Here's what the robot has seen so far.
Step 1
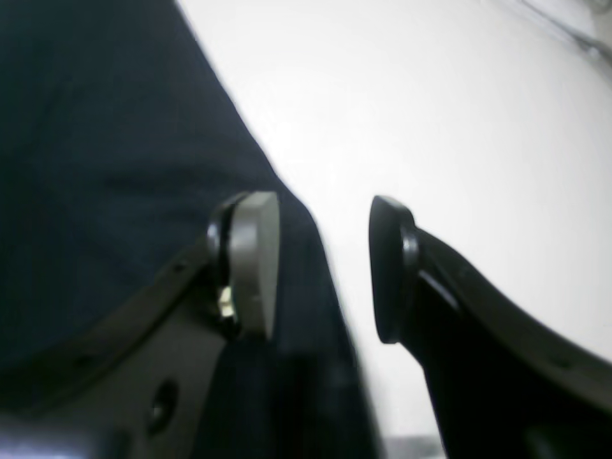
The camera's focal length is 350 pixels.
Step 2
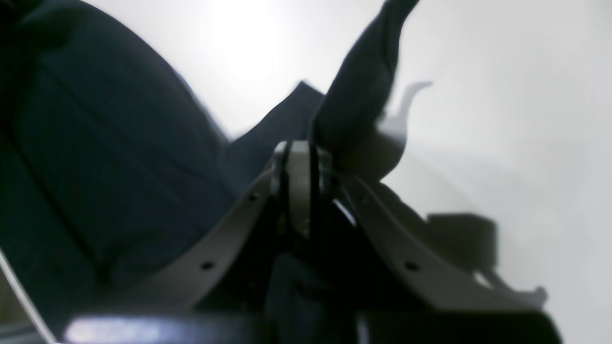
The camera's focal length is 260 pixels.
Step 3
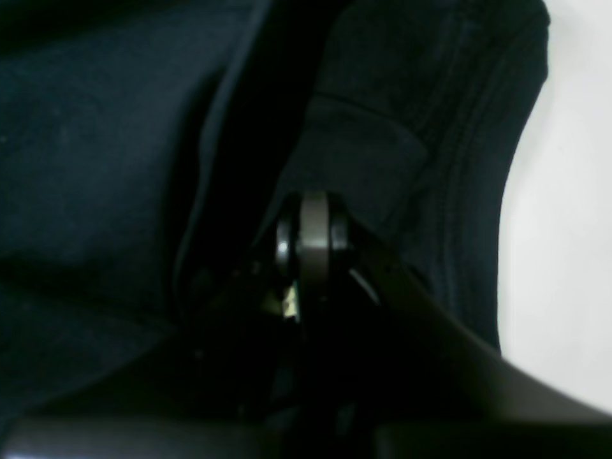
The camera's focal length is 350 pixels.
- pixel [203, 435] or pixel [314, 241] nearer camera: Pixel [203, 435]
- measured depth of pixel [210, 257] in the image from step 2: 5.9 centimeters
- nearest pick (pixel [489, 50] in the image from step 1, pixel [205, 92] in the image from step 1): Pixel [205, 92] in the image from step 1
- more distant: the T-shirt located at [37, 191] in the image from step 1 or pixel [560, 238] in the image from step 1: Pixel [560, 238] in the image from step 1
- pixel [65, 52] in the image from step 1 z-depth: 22.0 centimeters
